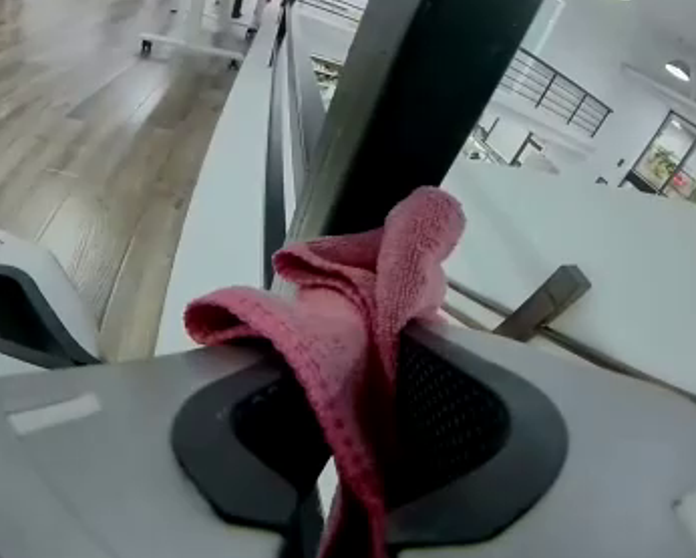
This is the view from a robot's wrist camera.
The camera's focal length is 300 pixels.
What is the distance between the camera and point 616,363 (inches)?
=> 40.7
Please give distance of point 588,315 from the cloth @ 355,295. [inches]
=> 59.8
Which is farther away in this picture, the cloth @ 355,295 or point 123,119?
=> point 123,119
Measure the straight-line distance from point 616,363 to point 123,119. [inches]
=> 78.5
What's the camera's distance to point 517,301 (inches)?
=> 60.4
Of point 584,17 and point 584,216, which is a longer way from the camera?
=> point 584,17
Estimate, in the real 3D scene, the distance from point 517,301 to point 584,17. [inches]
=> 207.2
